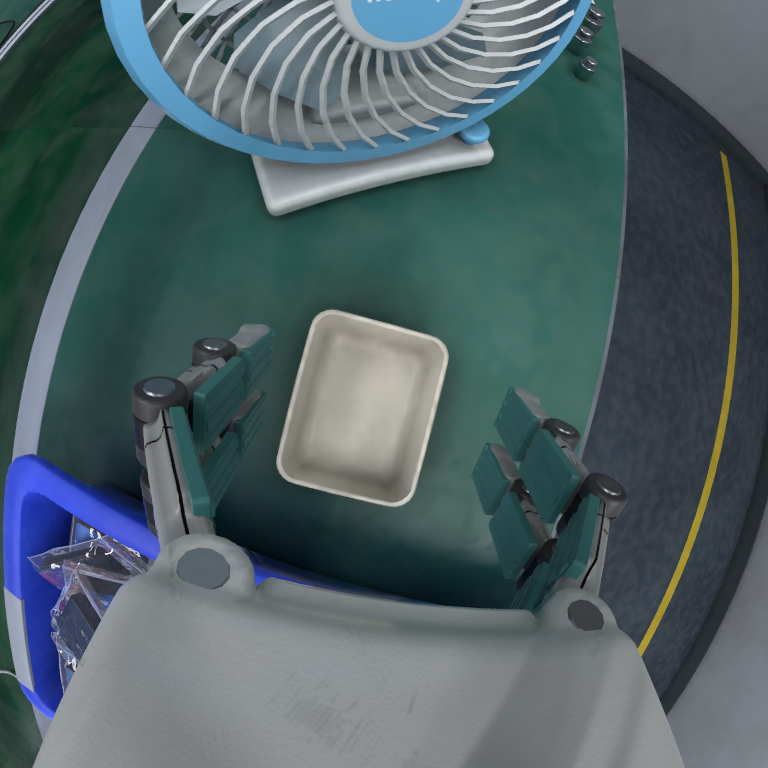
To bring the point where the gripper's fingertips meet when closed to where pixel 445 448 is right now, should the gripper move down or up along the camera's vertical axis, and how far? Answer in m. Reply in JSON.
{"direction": "down", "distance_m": 0.027}

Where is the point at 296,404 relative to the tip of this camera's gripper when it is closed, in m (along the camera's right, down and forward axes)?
(-0.048, -0.003, 0.060)

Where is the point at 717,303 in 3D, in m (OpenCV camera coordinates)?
(1.397, -0.337, 1.147)

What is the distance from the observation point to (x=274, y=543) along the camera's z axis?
0.757 feet

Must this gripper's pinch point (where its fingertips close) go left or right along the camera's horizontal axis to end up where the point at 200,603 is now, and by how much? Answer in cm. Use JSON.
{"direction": "left", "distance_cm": 2.2}

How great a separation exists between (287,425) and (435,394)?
84 millimetres

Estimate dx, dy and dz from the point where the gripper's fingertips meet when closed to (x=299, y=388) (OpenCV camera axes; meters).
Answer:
(-0.046, -0.012, 0.059)

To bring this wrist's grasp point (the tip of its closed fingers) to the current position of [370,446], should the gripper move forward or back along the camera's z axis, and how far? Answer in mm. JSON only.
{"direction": "forward", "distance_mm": 88}

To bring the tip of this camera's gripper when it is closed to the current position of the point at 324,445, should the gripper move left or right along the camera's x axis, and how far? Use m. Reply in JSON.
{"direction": "left", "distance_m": 0.036}

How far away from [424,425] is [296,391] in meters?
0.074

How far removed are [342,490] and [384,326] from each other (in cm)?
9.5

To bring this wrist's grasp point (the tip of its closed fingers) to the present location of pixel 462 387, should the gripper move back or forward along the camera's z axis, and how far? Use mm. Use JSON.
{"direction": "forward", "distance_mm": 98}

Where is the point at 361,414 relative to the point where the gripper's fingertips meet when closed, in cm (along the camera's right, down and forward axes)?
(-1.3, 0.4, 8.8)

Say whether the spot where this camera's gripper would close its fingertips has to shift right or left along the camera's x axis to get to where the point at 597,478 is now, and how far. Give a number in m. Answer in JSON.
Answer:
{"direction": "right", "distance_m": 0.063}

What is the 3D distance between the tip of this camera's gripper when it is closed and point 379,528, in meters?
0.120

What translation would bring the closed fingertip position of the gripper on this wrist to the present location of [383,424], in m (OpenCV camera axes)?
(0.001, 0.010, 0.089)

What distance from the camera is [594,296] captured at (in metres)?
0.260

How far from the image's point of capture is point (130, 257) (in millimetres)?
225

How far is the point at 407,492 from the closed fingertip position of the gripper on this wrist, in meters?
0.081

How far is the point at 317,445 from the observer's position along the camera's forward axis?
0.233 meters
